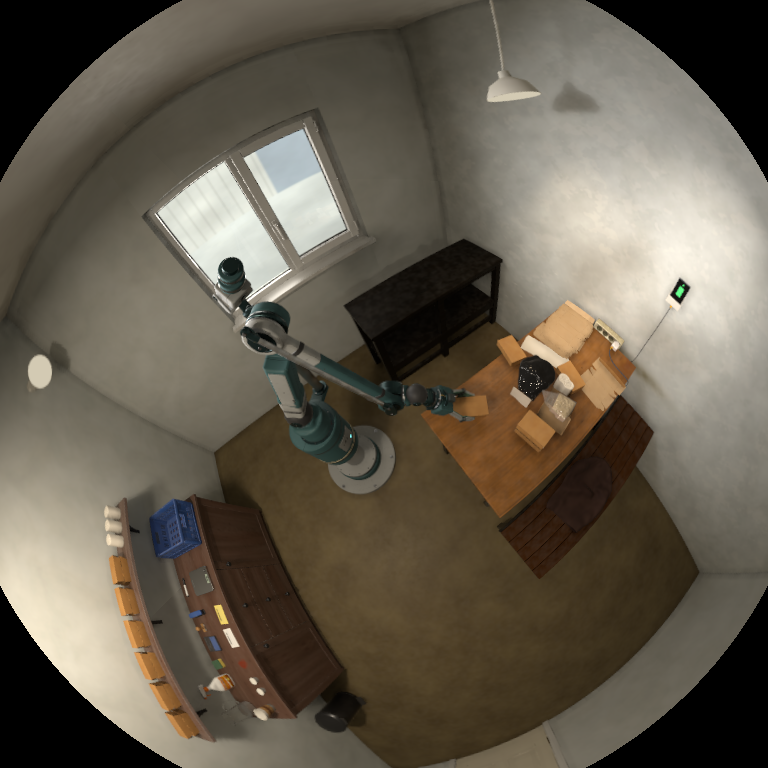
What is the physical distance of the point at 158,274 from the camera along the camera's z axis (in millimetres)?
1099

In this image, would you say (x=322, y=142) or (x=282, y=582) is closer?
(x=322, y=142)

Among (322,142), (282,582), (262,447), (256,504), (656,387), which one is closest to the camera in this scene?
(656,387)

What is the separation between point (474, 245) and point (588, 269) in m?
1.003

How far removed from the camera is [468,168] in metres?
1.296

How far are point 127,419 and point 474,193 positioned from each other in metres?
3.255

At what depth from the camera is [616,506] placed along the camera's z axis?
1.260 m

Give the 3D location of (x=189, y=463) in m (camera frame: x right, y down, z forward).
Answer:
(-1.880, 0.769, 1.959)

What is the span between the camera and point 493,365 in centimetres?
130.2

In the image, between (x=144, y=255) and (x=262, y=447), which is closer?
(x=144, y=255)

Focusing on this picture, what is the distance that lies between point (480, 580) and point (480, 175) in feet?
8.966

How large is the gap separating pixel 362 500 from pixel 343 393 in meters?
0.976

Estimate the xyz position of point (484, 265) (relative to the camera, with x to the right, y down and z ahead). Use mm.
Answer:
(739, -872, 1692)

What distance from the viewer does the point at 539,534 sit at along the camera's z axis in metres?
1.068

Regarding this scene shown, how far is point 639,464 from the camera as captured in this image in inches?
50.66

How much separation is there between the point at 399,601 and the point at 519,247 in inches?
102.93

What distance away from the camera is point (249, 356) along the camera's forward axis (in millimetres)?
1957

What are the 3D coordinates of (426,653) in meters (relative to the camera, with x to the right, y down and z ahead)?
(0.303, 1.922, 1.133)

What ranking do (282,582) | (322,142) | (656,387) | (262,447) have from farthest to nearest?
(262,447)
(282,582)
(322,142)
(656,387)

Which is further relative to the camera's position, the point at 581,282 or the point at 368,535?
the point at 368,535

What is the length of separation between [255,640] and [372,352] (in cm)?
235.5

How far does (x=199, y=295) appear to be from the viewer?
1.377m

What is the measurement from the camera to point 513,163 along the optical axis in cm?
99.1
